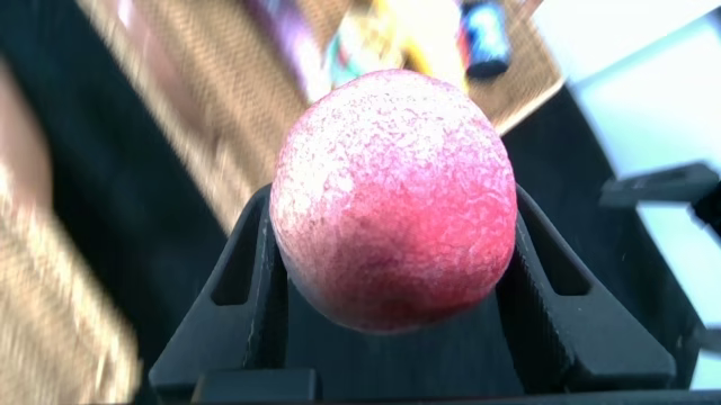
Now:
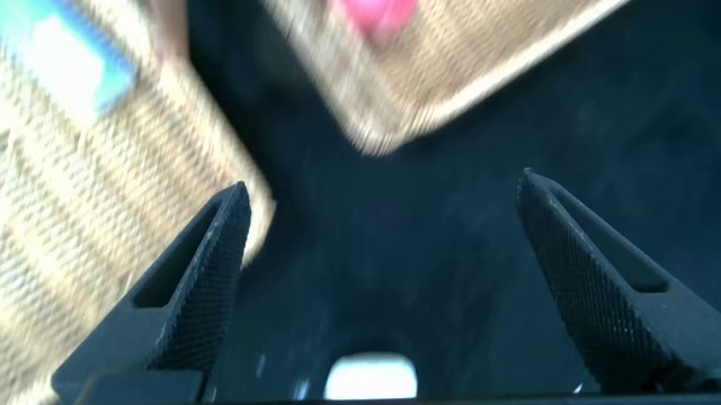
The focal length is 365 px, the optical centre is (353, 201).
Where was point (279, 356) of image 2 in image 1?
out of view
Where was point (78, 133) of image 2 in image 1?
out of view
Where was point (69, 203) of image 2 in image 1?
out of view
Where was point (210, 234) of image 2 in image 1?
on the gripper
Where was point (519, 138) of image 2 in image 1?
hidden
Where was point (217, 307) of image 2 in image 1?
on the gripper
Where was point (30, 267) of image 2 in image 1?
out of view
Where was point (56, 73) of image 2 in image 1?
out of view
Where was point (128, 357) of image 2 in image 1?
on the gripper
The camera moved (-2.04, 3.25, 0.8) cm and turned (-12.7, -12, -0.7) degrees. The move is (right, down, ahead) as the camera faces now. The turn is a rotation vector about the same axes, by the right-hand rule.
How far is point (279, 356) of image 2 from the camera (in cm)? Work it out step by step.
Same point in image 1: out of view, so can't triangulate
Estimated depth ≈ 23.8 cm
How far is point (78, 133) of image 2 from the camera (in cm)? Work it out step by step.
Same point in image 1: out of view, so can't triangulate
Estimated depth ≈ 20.4 cm
